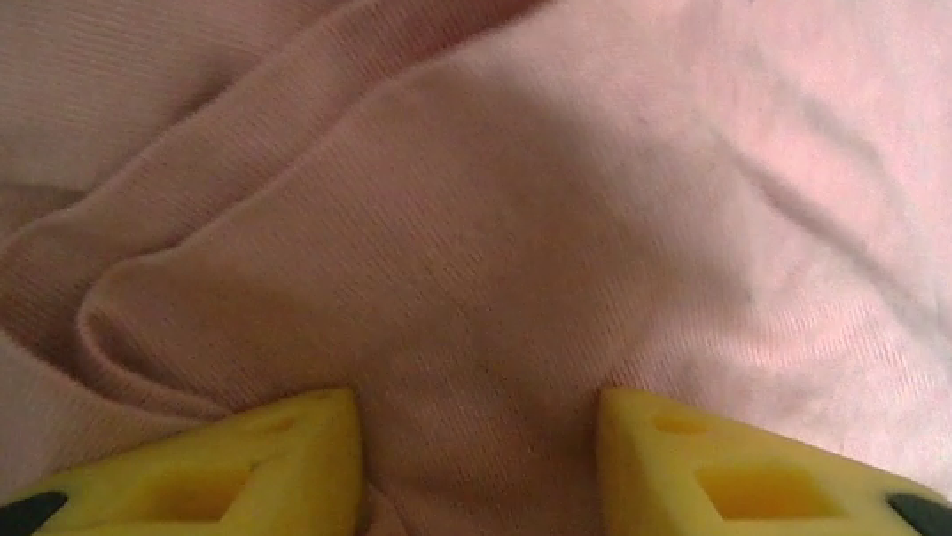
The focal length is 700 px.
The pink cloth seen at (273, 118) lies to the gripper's left.
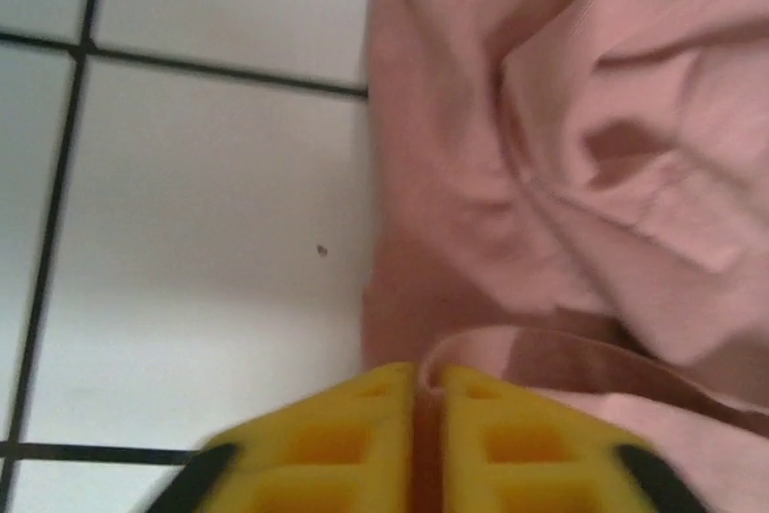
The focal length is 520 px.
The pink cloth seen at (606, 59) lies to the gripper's right.
